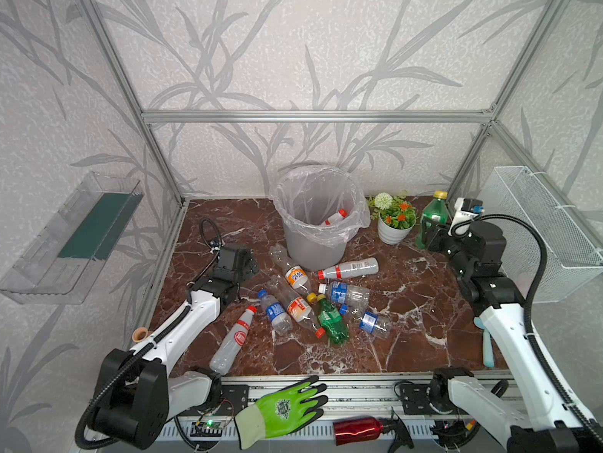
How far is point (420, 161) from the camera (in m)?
1.143
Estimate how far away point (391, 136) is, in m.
1.049
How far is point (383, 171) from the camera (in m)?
1.175
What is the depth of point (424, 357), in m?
0.824
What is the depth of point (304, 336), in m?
0.858
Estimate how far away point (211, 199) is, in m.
1.244
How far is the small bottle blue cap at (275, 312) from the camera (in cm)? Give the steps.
True span ≈ 16.9 cm
Endpoints: (262, 288), (288, 335)
Span in pixels = √((288 - 262)² + (335 - 288)²) = 54 px
Focal length ≈ 280 px
Depth = focal length × true span / span in pixels = 280 × 16.9 / 54 = 87.6 cm
